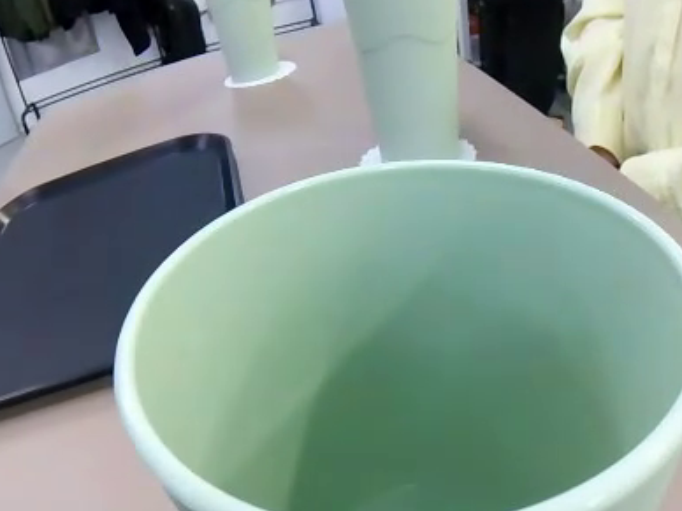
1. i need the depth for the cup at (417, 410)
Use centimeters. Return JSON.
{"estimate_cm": 13.6}
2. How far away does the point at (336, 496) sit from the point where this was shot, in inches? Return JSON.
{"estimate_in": 5.6}
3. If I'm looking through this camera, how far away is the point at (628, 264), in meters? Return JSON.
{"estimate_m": 0.093}
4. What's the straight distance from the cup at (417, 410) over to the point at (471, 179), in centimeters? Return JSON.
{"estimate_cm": 5.3}
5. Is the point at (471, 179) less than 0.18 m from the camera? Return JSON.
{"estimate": true}
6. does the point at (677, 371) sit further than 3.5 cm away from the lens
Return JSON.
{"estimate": true}
